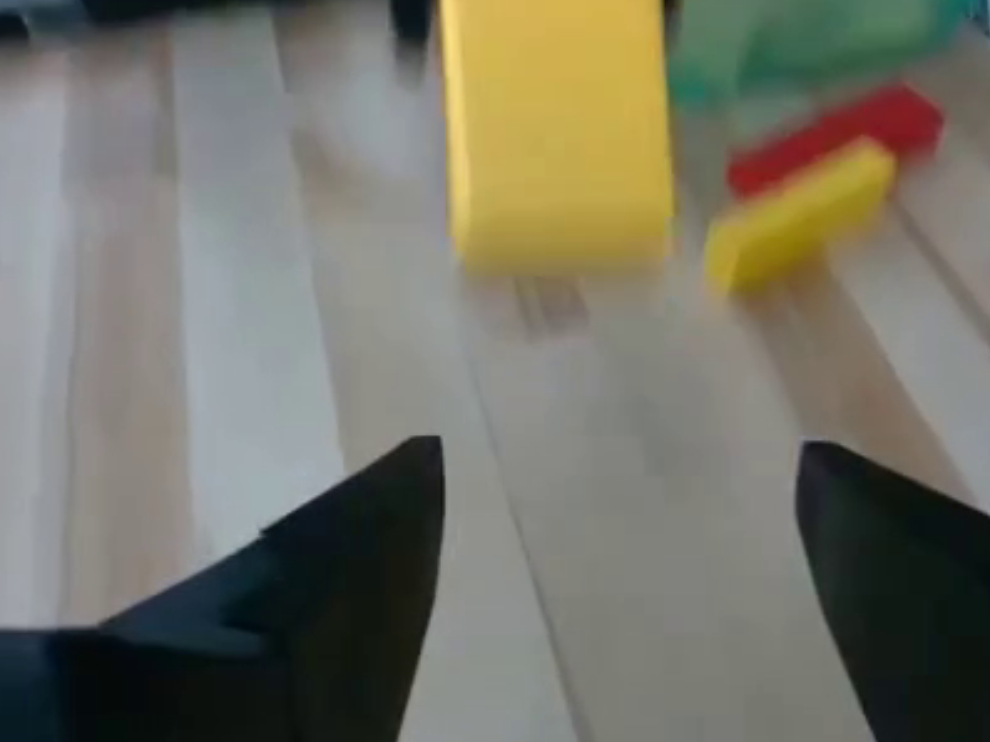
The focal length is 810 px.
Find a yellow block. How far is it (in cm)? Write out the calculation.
Position in the image: (558, 140)
Endpoints: (446, 78), (662, 67)
Apparent span = √((662 - 446)² + (78 - 67)²) = 216 px
Actual span ≈ 2.9 cm
Depth = focal length × actual span / apparent span = 810 × 2.9 / 216 = 10.9 cm
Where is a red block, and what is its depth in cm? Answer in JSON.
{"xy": [889, 115], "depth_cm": 32.0}
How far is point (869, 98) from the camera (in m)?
0.33
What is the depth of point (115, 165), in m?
0.31
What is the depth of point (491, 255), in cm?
10.6
